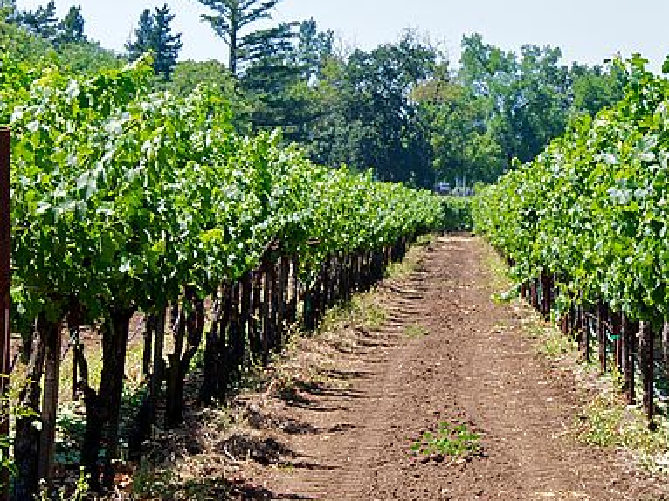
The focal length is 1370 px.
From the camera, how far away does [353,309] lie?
3279cm

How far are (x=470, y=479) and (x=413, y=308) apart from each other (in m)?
24.0

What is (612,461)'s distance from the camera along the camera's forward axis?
45.2ft

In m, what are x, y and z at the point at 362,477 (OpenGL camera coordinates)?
(0.27, -2.18, -13.24)

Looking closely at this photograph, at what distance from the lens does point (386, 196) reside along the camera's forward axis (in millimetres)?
44890

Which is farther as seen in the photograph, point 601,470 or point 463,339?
point 463,339

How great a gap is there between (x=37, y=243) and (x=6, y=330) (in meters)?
1.09

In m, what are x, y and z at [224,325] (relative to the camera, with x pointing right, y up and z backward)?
(-1.37, -0.94, -17.31)

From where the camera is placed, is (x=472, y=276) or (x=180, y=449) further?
(x=472, y=276)

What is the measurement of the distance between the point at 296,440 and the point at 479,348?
10.8m

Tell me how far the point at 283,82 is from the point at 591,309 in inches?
2227

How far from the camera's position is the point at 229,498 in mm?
11922

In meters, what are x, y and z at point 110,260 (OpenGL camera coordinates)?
(-1.62, -0.07, -10.08)

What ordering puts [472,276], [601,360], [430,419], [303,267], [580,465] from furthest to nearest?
[472,276] → [303,267] → [601,360] → [430,419] → [580,465]

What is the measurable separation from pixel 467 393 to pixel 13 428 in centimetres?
953

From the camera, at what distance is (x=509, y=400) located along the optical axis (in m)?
18.7

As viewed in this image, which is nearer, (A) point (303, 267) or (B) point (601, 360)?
(B) point (601, 360)

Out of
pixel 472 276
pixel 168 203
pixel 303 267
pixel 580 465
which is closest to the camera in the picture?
pixel 168 203

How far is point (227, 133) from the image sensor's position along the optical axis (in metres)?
17.0

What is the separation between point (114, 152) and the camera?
10.3 metres

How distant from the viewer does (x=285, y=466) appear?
13.8 metres

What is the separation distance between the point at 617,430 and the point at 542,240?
22.9ft

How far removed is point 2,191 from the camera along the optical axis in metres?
9.01
